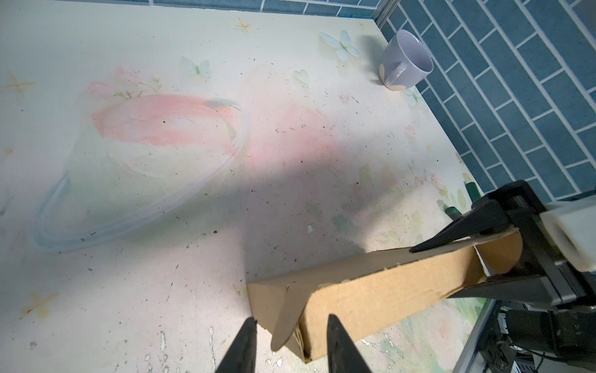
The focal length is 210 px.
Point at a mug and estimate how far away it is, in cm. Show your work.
Position in the image: (406, 61)
Edges: (381, 80), (422, 44)
Apparent span = √((422 - 381)² + (80 - 44)²) = 55 px
Actual span ≈ 12.9 cm
Distance = focal length · actual span / apparent span = 210 · 12.9 / 55 = 49.3 cm
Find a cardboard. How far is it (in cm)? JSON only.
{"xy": [373, 288], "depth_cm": 14.7}
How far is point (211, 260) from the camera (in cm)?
25.2
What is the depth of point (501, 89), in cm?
52.8
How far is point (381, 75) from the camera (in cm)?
52.4
